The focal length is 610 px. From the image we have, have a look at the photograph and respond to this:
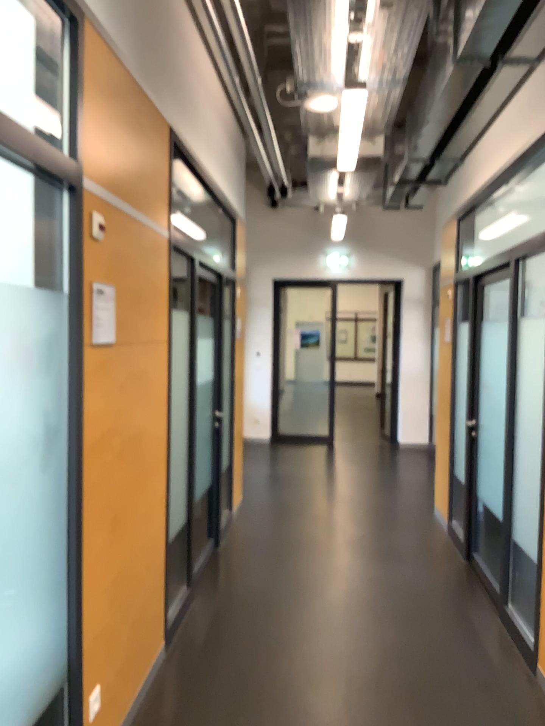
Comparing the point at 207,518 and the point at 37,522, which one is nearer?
the point at 37,522

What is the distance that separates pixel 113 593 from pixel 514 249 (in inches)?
110

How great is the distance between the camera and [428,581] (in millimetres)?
3961

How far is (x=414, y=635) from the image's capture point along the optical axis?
3.26m

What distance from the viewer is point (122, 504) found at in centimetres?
240

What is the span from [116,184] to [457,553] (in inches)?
142

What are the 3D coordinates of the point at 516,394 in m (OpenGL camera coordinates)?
(1.33, -0.21, -3.31)

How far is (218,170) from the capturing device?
13.4 feet

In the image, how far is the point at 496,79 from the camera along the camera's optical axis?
11.5 ft

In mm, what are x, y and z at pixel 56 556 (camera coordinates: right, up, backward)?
(-651, -610, -1860)

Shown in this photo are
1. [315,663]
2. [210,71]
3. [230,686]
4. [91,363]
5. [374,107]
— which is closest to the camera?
[91,363]

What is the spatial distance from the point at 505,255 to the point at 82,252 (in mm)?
2690

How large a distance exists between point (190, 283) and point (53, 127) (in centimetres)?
214

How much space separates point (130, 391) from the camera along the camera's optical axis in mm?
2480

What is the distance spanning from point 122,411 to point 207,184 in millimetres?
2049

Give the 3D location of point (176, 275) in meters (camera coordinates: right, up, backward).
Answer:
(-0.58, 0.49, -3.75)

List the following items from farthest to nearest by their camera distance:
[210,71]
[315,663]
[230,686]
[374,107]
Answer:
[374,107], [210,71], [315,663], [230,686]

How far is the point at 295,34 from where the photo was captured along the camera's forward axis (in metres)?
3.41

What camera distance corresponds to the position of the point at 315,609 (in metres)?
3.54

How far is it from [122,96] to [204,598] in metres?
2.80

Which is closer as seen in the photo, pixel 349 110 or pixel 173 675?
pixel 173 675

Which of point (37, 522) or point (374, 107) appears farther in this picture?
point (374, 107)

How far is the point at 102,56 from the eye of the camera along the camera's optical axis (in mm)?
2098
